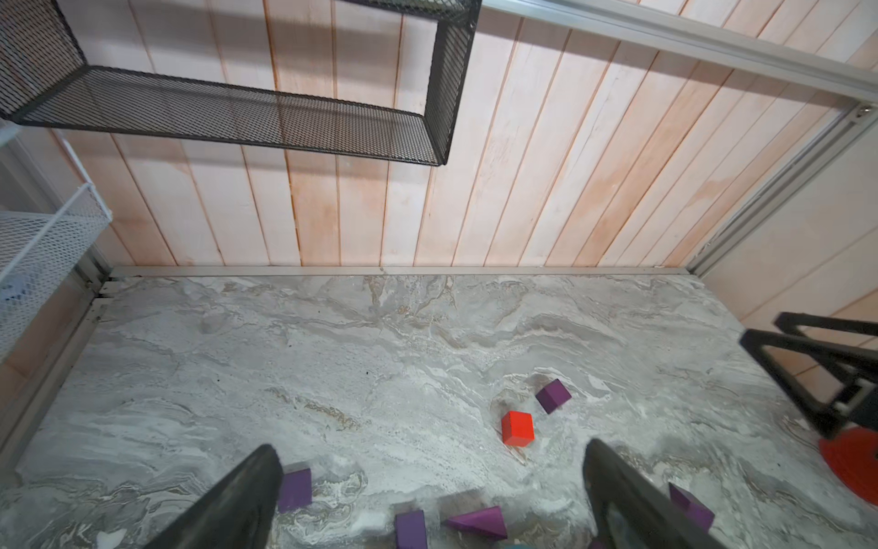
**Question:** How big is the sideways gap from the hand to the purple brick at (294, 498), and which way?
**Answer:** left: 135 mm

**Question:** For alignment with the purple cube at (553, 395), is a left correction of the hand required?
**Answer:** no

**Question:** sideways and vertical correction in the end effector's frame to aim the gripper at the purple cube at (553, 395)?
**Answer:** right: 162 mm; down: 224 mm

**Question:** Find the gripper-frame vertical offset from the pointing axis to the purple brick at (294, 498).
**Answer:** down: 227 mm

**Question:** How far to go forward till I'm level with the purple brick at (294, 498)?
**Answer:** ~117 mm

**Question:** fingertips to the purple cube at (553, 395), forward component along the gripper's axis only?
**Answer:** ~237 mm

